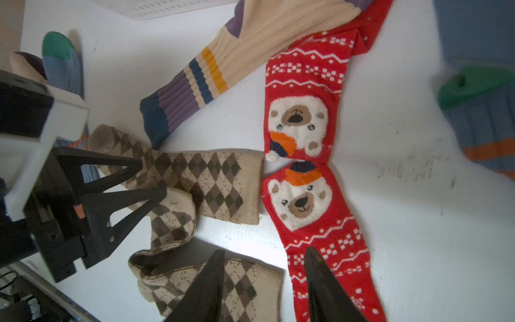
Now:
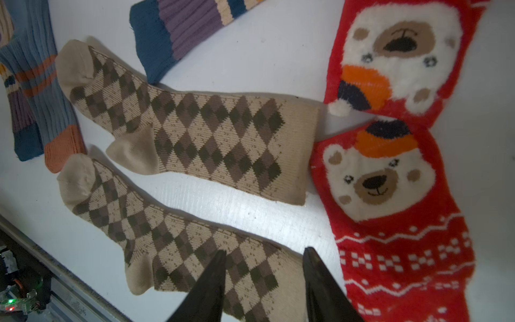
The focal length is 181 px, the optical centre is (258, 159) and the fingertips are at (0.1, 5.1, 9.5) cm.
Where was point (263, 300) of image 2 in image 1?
[246, 309]
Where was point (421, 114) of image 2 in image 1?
[317, 156]
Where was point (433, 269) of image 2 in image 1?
[337, 257]
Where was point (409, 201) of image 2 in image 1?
[321, 212]
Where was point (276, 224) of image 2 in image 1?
[246, 243]
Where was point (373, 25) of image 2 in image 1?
[279, 108]
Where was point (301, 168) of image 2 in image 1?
[253, 198]
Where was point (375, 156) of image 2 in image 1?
[298, 184]
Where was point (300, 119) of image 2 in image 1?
[250, 165]
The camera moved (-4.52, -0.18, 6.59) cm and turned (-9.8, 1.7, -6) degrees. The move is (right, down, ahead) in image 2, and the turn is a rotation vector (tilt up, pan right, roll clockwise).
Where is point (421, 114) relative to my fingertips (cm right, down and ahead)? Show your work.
Match in image 1: (317, 156)
Lens distortion: small
Without the rotation = (317, 156) rotated by (9.8, -1.7, 6) degrees = (314, 131)
Disparity in x = 314 - 421 = -107 px
Pixels from centre = 314 - 258 = 56 px
Depth = (focal length · move right - pixels from centre · move ahead) / disparity = (181 · (-4.52) - 56 · 6.59) / (-107) = (-818.12 - 369.04) / (-107) = -1187.16 / (-107) = 11.1 cm
Right of the camera ≈ 10.0 cm
Down from the camera ≈ -2.5 cm
From the fingertips = (right, down, depth) - fingertips = (10.0, -2.5, 11.1) - (0.1, 5.1, 9.5) = (9.9, -7.6, 1.6) cm
Is that point where the fingertips would close? no
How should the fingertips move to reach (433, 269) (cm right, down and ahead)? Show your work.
Match in image 1: (337, 257)
Lens distortion: small
Without the rotation = (337, 257) rotated by (9.8, -1.7, 6) degrees = (317, 226)
Disparity in x = 317 - 433 = -116 px
Pixels from centre = 317 - 258 = 59 px
Depth = (focal length · move right - pixels from centre · move ahead) / disparity = (181 · (-4.52) - 59 · 6.59) / (-116) = (-818.12 - 388.81) / (-116) = -1206.93 / (-116) = 10.4 cm
Right of the camera ≈ 10.1 cm
Down from the camera ≈ 5.9 cm
From the fingertips = (right, down, depth) - fingertips = (10.1, 5.9, 10.4) - (0.1, 5.1, 9.5) = (10.0, 0.8, 0.9) cm
Is that point where the fingertips would close? no
